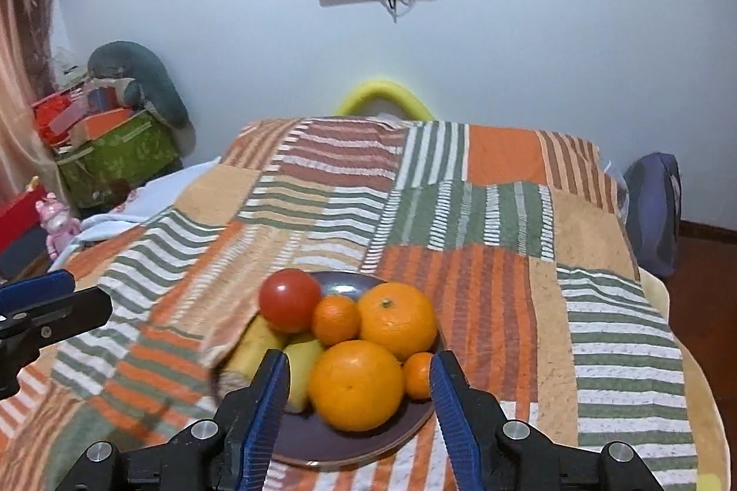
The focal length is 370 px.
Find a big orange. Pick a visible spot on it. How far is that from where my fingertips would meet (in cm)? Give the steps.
Where the fingertips would meet: at (360, 373), depth ≈ 12.9 cm
Big orange: at (356, 383), depth ≈ 22.5 cm
Ahead = object depth − fingertip depth = 22.5 − 12.9 = 9.6 cm
Right of the fingertips ≈ -0.2 cm
Down from the fingertips ≈ 3.4 cm
Distance = √(ahead² + right² + down²) = √(9.6² + (-0.2)² + 3.4²) = 10.2 cm
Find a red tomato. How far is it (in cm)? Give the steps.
Pixel: (290, 294)
Edge pixels: (276, 330), (299, 270)
Span in pixels = √((299 − 276)² + (330 − 270)²) = 64 px
Actual span ≈ 4.7 cm
Depth = focal length × actual span / span in pixels = 370 × 4.7 / 64 = 27.2 cm
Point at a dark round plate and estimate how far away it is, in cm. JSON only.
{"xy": [306, 442], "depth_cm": 23.6}
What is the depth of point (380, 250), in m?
0.412
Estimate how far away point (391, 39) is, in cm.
108.0
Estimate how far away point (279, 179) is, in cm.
51.7
